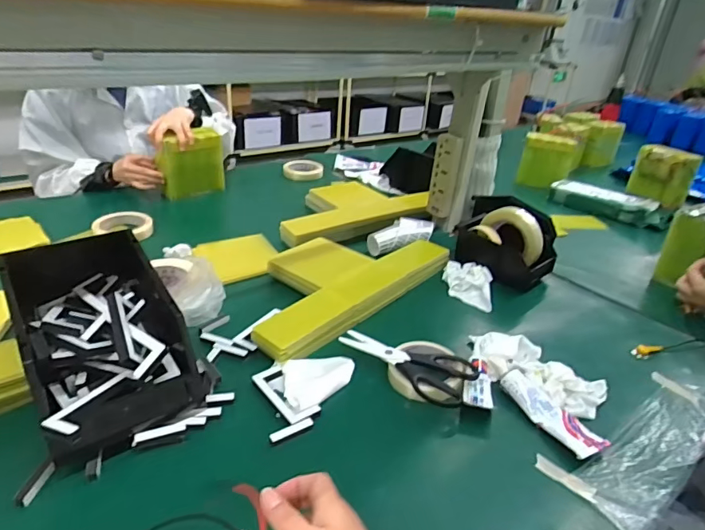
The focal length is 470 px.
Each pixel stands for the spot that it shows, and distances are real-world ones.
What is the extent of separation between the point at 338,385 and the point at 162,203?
2.614 feet

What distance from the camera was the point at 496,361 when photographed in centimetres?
64.0

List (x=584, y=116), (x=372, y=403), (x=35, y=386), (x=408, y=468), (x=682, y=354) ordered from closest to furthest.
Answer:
(x=35, y=386)
(x=408, y=468)
(x=372, y=403)
(x=682, y=354)
(x=584, y=116)

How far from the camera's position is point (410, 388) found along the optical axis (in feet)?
1.97

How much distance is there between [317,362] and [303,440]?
0.398 feet

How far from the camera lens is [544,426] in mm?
553

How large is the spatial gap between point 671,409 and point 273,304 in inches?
22.71

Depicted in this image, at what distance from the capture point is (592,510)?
473 millimetres

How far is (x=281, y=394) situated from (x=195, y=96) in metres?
0.88

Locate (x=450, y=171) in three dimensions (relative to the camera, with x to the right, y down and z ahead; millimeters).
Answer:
(205, -195, 971)

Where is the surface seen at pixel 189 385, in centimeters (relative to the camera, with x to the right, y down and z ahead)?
(-18.4, 13.6, 52.9)

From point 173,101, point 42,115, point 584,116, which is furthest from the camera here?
point 584,116

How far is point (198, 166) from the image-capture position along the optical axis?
1.11 metres

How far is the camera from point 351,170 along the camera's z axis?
4.452 feet

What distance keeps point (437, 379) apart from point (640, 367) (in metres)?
0.34

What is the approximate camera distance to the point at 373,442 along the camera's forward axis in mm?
527

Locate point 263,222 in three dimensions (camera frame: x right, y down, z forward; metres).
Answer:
(-0.239, -0.115, 1.258)

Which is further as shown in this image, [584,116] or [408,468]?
[584,116]

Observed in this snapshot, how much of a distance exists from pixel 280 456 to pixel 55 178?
102.9 cm

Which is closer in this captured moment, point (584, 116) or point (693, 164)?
point (693, 164)

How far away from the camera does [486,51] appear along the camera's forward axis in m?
0.76

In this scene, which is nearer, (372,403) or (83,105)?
(372,403)

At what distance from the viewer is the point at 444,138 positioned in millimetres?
959
